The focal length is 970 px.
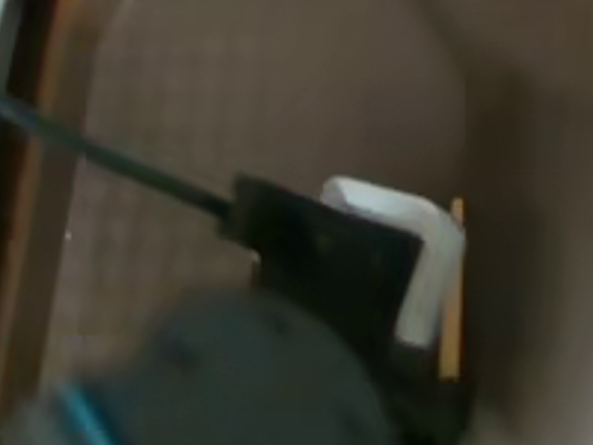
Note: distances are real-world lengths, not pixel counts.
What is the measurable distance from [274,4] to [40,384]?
20.1cm

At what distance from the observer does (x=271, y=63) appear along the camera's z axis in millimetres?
447

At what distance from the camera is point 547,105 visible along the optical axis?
1.271ft

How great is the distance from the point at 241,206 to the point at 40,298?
8.71 inches

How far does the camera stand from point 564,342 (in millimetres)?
369

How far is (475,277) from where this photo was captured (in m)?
0.388

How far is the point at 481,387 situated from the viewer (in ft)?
1.247

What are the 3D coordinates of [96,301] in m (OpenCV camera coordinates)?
(-0.088, 0.034, 0.463)

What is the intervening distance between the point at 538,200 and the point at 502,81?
0.054m

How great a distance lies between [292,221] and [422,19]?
170mm

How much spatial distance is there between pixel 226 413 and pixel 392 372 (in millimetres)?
98

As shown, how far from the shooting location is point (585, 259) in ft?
1.215

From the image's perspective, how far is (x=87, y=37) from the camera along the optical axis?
1.617 feet

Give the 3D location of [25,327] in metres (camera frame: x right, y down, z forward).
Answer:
(-0.121, 0.046, 0.476)

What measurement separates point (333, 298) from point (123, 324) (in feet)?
0.653

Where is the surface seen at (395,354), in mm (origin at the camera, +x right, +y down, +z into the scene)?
(29, 37, 279)

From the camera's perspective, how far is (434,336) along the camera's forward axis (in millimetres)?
289

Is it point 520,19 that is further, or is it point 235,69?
point 235,69

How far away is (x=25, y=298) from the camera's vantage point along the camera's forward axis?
479 millimetres
